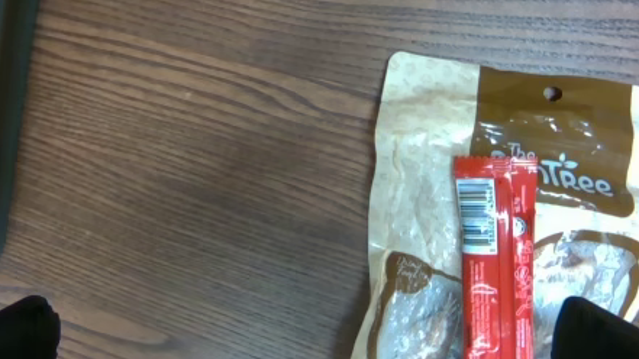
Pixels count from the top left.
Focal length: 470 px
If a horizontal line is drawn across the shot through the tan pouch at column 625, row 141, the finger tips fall below it.
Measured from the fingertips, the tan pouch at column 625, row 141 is 193 mm away.
